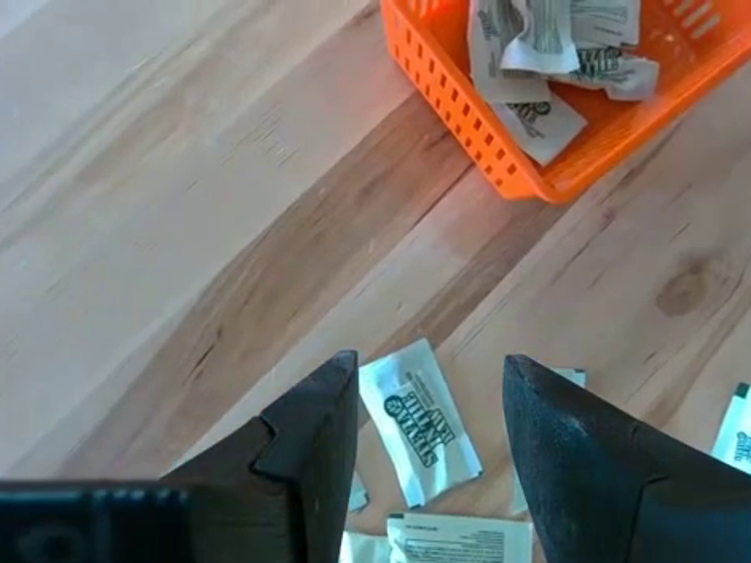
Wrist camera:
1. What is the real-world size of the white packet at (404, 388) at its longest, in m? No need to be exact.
I'd say 0.06 m.
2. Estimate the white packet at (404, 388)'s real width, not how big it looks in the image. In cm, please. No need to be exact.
That'd be about 3 cm.
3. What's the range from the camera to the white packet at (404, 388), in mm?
Its depth is about 217 mm.
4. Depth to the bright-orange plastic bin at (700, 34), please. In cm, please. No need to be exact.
Estimated at 24 cm.
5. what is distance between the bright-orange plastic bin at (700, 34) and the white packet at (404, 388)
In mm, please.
Approximately 216 mm.
